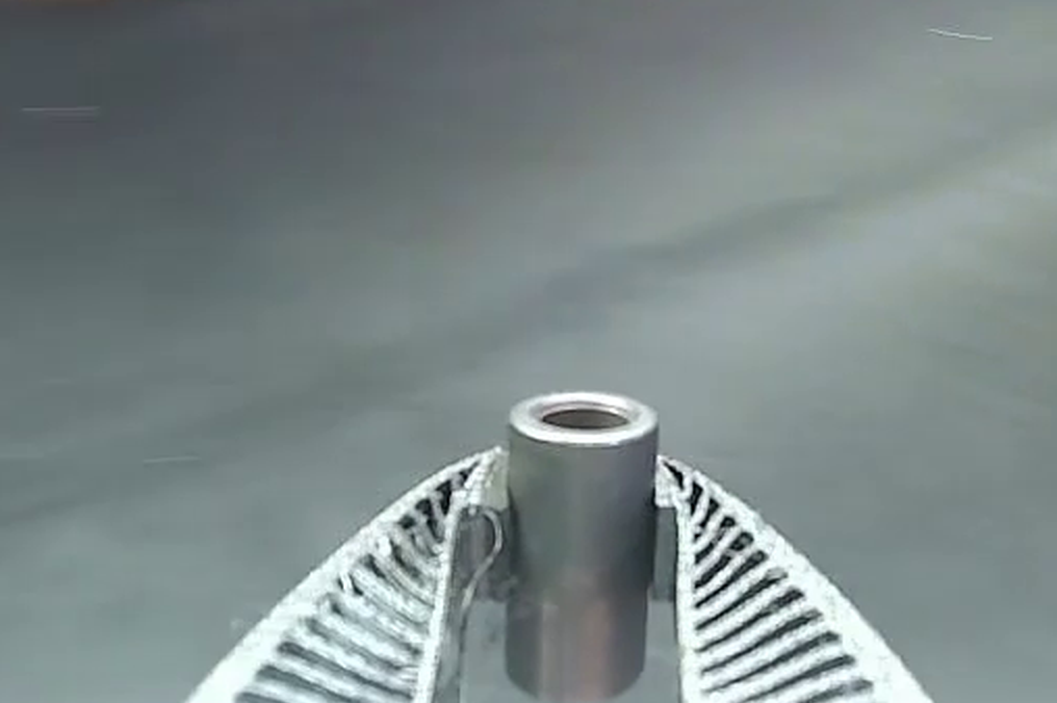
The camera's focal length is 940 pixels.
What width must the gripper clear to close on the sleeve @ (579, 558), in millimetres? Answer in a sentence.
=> The width of the sleeve @ (579, 558) is 18 millimetres.
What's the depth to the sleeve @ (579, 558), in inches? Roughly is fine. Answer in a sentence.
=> The distance from the camera to the sleeve @ (579, 558) is 5 inches.
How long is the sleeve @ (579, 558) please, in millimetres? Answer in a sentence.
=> Taking its longest dimension, the sleeve @ (579, 558) measures about 39 millimetres.
